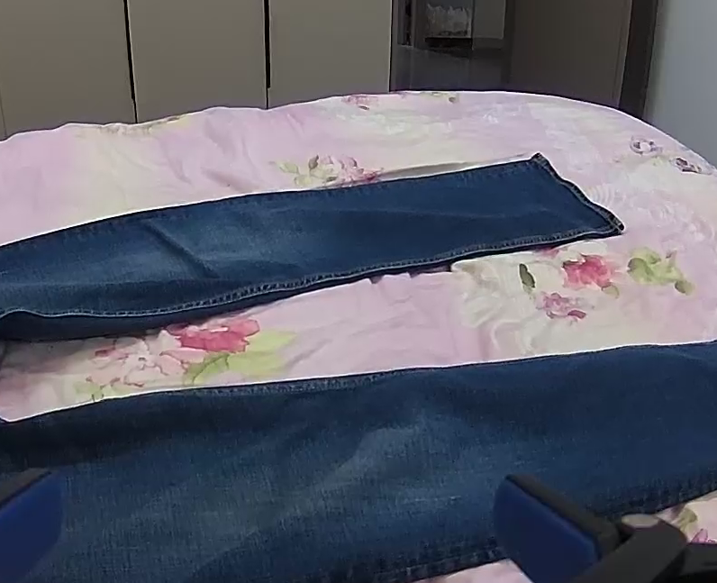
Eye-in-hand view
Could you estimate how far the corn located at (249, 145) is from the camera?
No corn in view, so I can't say.
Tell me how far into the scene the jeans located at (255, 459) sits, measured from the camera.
17 inches
